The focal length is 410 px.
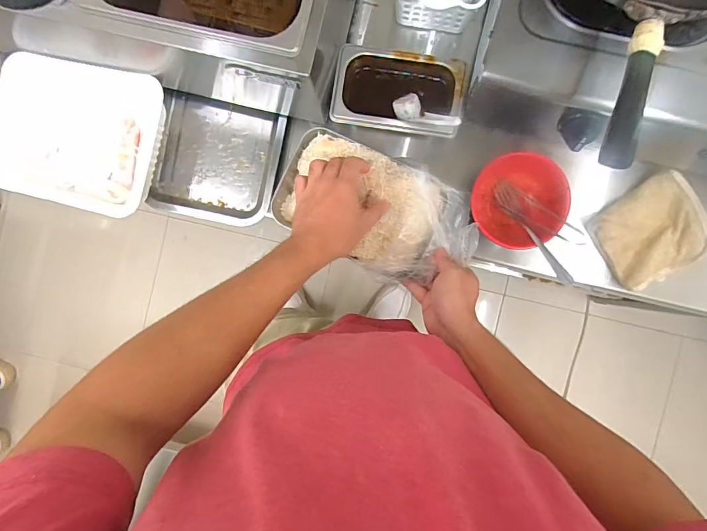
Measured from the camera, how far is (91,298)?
1859 millimetres

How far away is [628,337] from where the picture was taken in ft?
4.662

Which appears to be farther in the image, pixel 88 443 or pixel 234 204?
pixel 234 204

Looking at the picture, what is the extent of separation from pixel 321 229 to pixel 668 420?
1520 millimetres

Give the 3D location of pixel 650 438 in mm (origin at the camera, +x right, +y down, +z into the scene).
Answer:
(1012, 588, 1384)

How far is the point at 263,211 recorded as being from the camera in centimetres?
60.9

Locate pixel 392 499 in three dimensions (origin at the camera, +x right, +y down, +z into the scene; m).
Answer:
(0.021, 0.125, 0.218)

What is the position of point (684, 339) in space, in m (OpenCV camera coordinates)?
(1.058, 0.235, 1.301)

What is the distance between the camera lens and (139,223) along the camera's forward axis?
6.593ft

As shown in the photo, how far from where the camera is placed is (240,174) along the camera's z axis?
62.4 centimetres

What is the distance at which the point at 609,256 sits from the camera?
0.587 meters

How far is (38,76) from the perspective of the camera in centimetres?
59.7

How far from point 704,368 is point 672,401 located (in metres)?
0.144

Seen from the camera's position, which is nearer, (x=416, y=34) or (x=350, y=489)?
(x=350, y=489)

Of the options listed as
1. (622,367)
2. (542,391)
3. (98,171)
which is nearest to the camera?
(542,391)

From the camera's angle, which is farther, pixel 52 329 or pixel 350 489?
pixel 52 329

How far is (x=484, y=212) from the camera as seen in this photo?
1.946ft

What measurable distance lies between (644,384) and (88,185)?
5.581 ft

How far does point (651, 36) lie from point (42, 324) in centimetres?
208.5

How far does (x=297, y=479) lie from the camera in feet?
0.731

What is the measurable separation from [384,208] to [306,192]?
0.102 m

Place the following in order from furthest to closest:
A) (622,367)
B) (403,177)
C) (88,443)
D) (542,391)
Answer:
(622,367) → (403,177) → (542,391) → (88,443)

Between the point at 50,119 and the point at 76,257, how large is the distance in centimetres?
136.0
